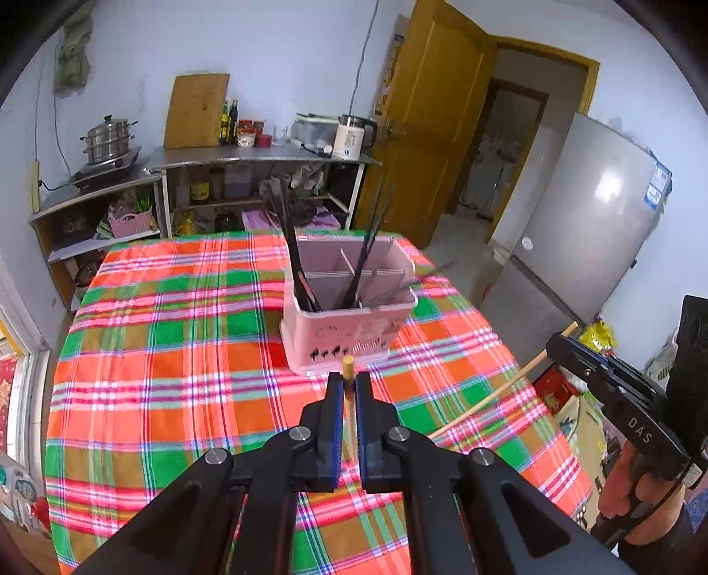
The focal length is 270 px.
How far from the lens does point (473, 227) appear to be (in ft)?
10.272

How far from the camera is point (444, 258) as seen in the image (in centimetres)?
223.8

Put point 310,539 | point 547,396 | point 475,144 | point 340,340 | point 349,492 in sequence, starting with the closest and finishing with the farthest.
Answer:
point 310,539 → point 349,492 → point 340,340 → point 547,396 → point 475,144

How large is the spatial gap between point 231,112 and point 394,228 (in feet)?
4.502

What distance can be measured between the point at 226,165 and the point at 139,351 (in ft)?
4.412

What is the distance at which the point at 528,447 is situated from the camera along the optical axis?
1.000 ft

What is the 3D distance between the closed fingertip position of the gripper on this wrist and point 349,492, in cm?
19.4

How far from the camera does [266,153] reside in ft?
3.698

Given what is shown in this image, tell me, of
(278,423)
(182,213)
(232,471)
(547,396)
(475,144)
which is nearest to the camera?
(232,471)

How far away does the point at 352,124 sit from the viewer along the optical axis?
113.9 centimetres

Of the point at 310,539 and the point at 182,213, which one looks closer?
the point at 310,539

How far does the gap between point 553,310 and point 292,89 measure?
70.22 inches

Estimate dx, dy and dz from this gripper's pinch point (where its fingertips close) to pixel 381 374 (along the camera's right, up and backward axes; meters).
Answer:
(0.042, -0.055, -0.235)

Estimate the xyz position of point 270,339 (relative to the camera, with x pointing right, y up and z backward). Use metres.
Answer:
(-0.111, -0.041, -0.362)

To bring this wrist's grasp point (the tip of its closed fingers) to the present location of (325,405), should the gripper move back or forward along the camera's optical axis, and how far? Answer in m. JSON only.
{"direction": "back", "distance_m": 0.035}

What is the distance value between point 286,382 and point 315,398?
0.042m

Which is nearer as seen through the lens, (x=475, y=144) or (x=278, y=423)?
(x=278, y=423)

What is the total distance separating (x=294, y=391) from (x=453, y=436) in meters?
0.214

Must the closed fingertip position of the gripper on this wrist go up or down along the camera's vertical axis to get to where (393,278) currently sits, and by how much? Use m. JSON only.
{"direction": "up", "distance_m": 0.074}

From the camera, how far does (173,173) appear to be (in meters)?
1.050

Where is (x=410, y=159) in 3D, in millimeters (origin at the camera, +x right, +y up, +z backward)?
(387, 966, -1539)

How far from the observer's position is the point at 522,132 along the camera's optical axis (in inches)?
94.20

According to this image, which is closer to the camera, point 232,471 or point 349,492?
point 232,471

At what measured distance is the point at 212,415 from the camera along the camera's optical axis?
26.4 cm

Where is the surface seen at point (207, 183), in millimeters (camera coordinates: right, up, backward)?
(-793, 697, -1235)

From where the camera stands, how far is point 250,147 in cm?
117.1

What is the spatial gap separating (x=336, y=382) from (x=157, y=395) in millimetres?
279
